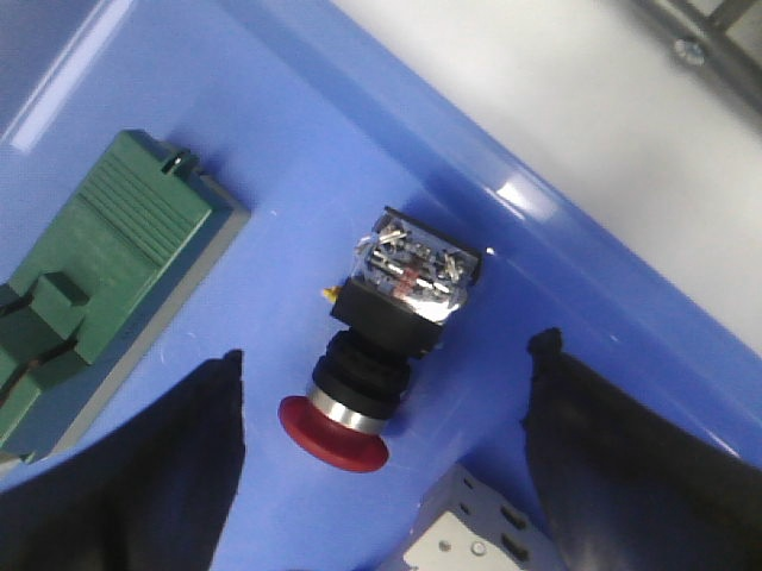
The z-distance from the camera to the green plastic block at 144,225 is 19.3 centimetres.
